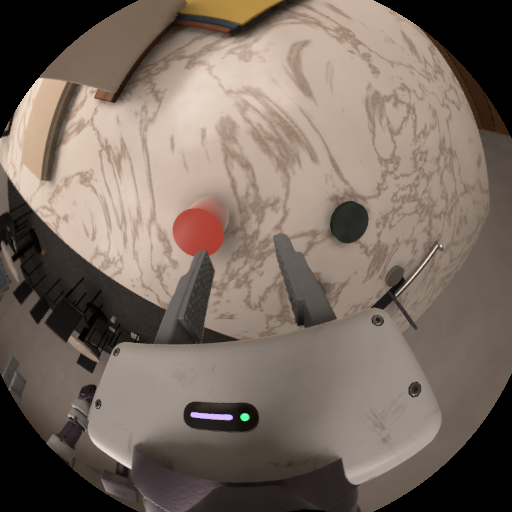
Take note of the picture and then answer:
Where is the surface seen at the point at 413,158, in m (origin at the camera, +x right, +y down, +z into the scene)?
(0.389, -0.241, 0.237)

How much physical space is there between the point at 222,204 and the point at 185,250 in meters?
0.10

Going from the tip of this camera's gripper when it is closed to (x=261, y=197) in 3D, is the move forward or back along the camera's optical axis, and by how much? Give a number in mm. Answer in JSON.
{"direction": "forward", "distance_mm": 155}

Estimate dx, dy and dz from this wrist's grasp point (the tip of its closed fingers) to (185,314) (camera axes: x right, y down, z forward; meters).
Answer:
(-0.024, 0.036, -0.068)

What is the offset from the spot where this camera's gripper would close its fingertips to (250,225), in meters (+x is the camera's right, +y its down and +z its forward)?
(0.001, -0.054, 0.183)

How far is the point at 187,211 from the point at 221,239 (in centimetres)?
6.5

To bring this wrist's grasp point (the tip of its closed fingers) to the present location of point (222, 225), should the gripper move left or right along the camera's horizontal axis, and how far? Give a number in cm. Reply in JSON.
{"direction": "left", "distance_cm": 4.0}

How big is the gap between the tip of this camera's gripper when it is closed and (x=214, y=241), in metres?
0.11

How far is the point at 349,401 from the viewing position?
2.4 centimetres

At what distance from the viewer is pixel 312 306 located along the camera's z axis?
65 millimetres

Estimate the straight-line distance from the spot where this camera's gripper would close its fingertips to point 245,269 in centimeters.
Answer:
24.0

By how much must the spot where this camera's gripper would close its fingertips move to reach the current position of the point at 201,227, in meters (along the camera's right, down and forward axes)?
(-0.067, -0.035, 0.088)

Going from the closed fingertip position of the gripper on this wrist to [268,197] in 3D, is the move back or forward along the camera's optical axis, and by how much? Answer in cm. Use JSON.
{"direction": "forward", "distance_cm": 15.5}

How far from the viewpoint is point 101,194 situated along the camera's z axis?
26.3 centimetres

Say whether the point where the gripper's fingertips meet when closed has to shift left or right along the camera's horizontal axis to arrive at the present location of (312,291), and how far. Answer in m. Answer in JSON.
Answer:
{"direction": "right", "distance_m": 0.037}

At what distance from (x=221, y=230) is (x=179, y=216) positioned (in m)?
0.07

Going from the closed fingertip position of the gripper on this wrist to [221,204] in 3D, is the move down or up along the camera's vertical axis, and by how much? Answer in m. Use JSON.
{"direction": "up", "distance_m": 0.084}

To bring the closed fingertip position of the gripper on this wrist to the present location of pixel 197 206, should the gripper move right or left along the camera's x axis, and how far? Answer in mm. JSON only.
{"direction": "left", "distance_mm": 77}

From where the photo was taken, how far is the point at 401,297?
0.49 meters

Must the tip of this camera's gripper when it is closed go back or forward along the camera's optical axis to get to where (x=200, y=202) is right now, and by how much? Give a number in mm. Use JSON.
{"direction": "forward", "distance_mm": 112}
